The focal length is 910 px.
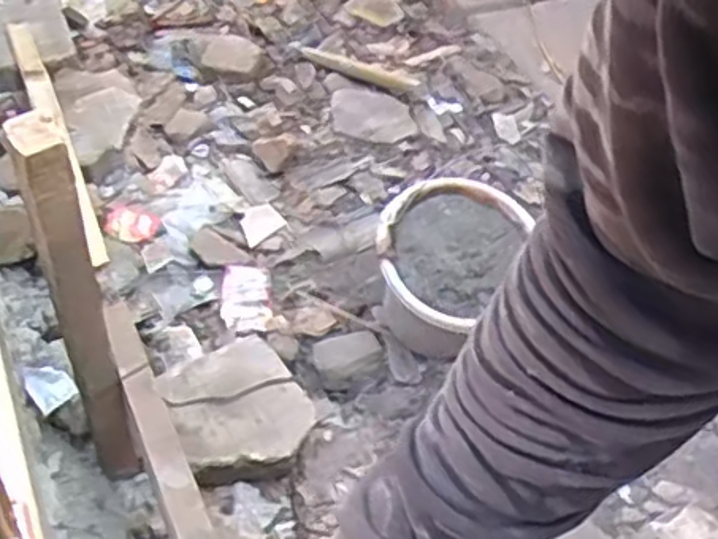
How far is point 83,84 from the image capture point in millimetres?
1632

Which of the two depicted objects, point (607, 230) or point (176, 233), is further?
point (176, 233)

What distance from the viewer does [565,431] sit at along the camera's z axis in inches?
16.72

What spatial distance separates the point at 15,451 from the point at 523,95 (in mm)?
1340

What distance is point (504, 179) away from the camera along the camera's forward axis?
1688 millimetres

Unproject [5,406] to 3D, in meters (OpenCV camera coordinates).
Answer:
(-0.345, 0.134, 0.878)

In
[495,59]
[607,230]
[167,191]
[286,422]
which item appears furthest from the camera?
[495,59]

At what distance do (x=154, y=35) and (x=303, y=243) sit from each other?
2.013ft

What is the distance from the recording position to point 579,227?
399 mm

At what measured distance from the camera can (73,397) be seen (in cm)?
114.2

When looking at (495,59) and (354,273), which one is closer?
(354,273)

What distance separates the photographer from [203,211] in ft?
4.968

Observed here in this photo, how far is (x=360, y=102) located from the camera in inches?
69.06

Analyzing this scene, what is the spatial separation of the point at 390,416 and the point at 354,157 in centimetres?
55.0

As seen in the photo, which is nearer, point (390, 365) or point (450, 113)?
point (390, 365)

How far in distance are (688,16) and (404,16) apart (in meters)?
1.865

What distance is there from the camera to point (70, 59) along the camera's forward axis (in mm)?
1646

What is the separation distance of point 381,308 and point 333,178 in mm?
314

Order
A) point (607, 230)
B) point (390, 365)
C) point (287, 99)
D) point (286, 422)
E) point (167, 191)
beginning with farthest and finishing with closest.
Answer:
point (287, 99) → point (167, 191) → point (390, 365) → point (286, 422) → point (607, 230)

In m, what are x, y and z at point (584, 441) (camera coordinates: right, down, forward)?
(0.104, 0.079, 0.426)

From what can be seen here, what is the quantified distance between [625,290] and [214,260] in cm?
110.7

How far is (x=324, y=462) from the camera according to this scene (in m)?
1.230

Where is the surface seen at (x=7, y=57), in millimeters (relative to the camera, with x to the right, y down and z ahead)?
(-616, -370, 1575)
